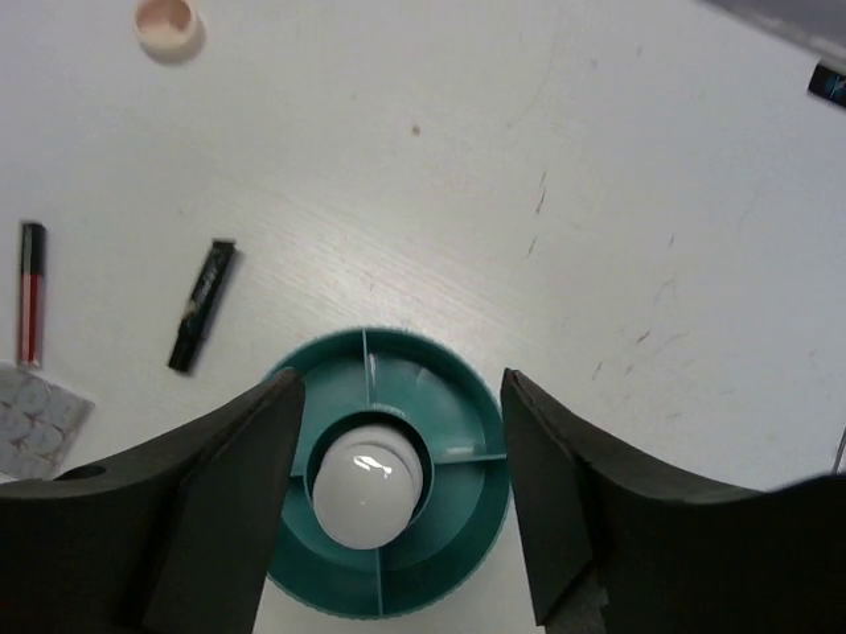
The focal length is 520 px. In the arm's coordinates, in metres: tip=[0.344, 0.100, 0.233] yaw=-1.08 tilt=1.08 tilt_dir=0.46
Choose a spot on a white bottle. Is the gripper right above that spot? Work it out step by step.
White bottle: at (366, 493)
Spot straight below the gripper: (400, 407)
Error right in the image ≈ -0.012 m
Error up in the image ≈ -0.035 m
Image right, in the arm's axes = (cos(yaw), sin(yaw)) = (cos(-1.08), sin(-1.08)) = (0.471, -0.882)
Image up, in the arm's axes = (-sin(yaw), cos(yaw)) = (0.882, 0.471)
Move = error right · image right + error up · image up = -0.012 · (0.471, -0.882) + (-0.035) · (0.882, 0.471) = (-0.037, -0.006) m
Target = tip + move = (0.344, 0.100) + (-0.037, -0.006) = (0.307, 0.094) m
Length of the move = √((-0.037)² + (-0.006)²) = 0.037 m
Lined up (within 0.02 m)? 0.037 ≥ 0.02, so no
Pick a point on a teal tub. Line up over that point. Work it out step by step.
Teal tub: at (461, 436)
Spot straight below the gripper: (400, 407)
Error right in the image ≈ 0.040 m
Error up in the image ≈ -0.019 m
Image right, in the arm's axes = (cos(yaw), sin(yaw)) = (cos(-1.08), sin(-1.08)) = (0.471, -0.882)
Image up, in the arm's axes = (-sin(yaw), cos(yaw)) = (0.882, 0.471)
Move = error right · image right + error up · image up = 0.040 · (0.471, -0.882) + (-0.019) · (0.882, 0.471) = (0.002, -0.044) m
Target = tip + move = (0.344, 0.100) + (0.002, -0.044) = (0.346, 0.056) m
Length of the move = √(0.002² + (-0.044)²) = 0.044 m
Lined up already (within 0.02 m)? 0.044 ≥ 0.02, so no
